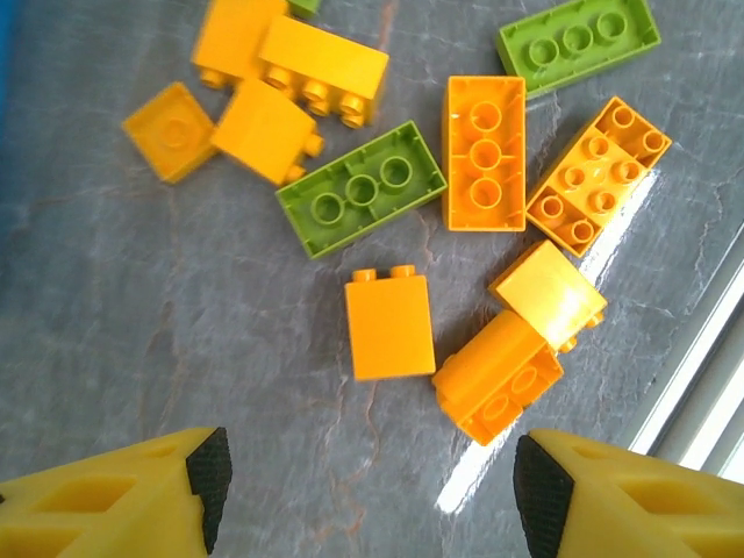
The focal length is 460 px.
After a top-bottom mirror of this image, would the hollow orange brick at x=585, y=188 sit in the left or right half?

right

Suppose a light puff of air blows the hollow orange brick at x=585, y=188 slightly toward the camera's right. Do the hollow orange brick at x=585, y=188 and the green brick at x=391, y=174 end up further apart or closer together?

further apart

